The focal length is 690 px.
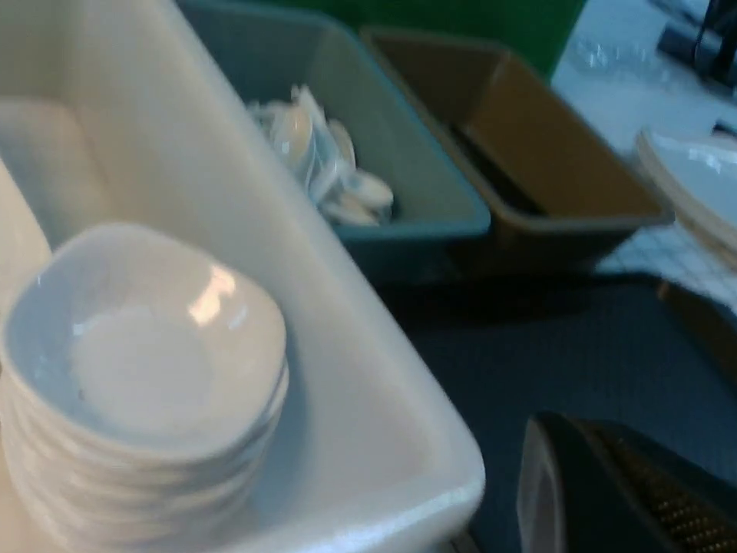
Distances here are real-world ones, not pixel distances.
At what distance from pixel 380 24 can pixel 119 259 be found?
0.48 meters

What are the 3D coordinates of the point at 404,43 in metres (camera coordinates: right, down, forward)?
(0.035, -0.231, 0.695)

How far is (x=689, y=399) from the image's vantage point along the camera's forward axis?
1.960ft

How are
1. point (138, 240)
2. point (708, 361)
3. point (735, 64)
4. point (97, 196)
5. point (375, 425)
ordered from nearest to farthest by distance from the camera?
point (375, 425)
point (138, 240)
point (97, 196)
point (708, 361)
point (735, 64)

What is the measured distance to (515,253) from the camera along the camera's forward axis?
592 mm

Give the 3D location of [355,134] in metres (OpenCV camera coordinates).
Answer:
(-0.013, -0.132, 0.649)

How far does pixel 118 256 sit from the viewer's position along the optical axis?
35.9cm

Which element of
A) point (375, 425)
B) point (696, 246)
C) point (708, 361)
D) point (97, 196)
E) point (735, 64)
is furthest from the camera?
point (735, 64)

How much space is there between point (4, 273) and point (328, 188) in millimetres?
265

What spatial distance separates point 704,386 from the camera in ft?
2.02

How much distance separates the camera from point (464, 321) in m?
0.56

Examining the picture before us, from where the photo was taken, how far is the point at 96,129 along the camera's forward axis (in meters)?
0.51

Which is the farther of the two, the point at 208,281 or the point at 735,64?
the point at 735,64

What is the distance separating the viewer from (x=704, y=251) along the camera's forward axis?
0.78 metres

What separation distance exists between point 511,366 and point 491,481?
0.364 ft

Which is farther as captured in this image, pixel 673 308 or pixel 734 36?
pixel 734 36

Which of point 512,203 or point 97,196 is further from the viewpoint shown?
point 512,203

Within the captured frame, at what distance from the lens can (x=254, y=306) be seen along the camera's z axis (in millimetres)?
358

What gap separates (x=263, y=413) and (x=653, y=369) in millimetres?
409

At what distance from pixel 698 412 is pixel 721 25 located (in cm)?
84.5

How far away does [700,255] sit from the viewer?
771 millimetres

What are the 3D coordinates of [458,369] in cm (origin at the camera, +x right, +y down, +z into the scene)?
(6.7, 6.9, 52.0)

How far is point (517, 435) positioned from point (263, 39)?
16.13 inches
